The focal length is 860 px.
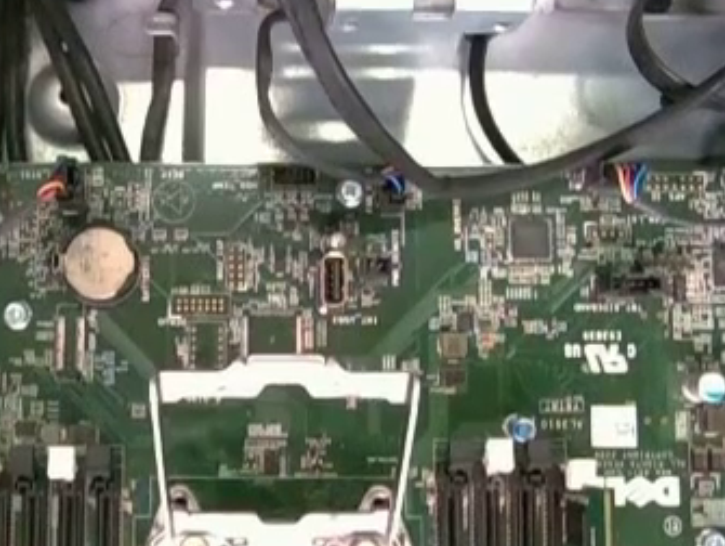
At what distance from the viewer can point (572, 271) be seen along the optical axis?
0.837 ft

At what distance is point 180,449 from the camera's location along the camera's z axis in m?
0.234

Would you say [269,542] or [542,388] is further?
[542,388]

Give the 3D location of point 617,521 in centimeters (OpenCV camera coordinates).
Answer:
(7.1, 6.9, 24.7)

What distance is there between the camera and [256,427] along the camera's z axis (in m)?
0.237

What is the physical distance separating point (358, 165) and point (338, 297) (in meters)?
0.042

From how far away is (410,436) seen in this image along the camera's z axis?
0.240 meters

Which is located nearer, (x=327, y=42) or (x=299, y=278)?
(x=327, y=42)

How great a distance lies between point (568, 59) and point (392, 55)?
54 millimetres

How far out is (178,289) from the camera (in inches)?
9.45

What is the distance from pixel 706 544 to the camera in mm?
246

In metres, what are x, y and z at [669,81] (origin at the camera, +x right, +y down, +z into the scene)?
(0.084, -0.053, 0.251)

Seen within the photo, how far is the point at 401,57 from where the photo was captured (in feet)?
0.895

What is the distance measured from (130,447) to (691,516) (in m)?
0.158

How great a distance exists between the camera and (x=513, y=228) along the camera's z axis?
25.5cm

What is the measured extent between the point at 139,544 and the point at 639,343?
15.2 cm

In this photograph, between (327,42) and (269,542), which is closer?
(327,42)

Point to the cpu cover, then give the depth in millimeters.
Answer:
(284,378), 238 millimeters
